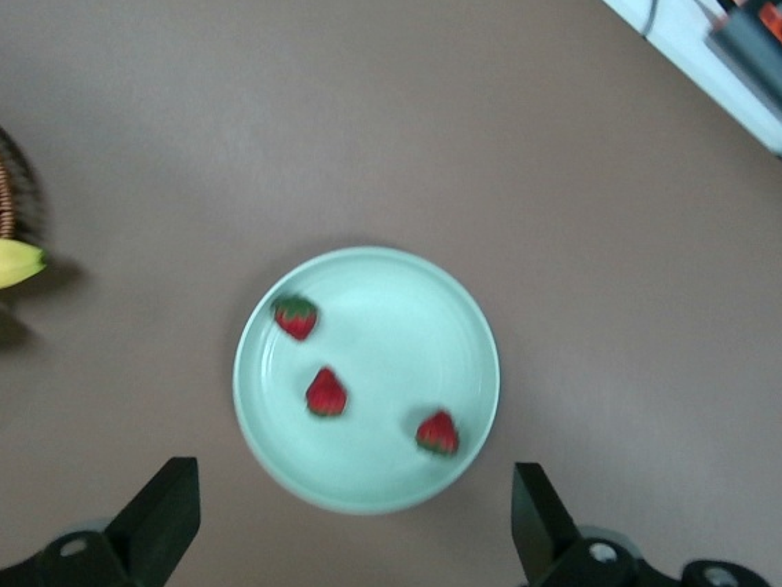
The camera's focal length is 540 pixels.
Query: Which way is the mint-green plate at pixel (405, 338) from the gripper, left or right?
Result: Should be right.
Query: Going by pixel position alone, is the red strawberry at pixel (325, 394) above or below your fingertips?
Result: In the picture, the red strawberry at pixel (325, 394) is above the fingertips.
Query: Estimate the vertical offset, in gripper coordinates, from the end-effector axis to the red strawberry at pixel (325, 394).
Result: The gripper should go 3.5 cm down.
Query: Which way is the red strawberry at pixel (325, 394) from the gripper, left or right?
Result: Should be left.
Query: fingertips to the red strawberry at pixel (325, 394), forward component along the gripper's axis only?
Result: Close to 22.7 cm.
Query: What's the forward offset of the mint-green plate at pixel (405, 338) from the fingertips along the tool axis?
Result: Around 25.4 cm to go.
